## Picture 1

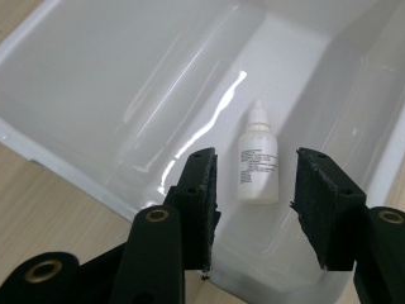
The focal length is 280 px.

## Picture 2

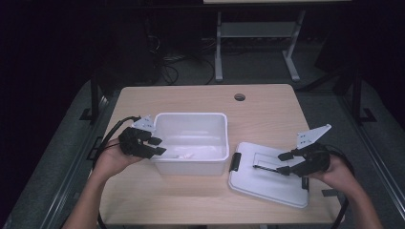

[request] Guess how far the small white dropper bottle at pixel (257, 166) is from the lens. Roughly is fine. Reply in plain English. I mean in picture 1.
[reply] It's 214 millimetres away.
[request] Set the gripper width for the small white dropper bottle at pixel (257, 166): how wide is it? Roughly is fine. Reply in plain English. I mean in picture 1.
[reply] Around 32 millimetres, I'd say.
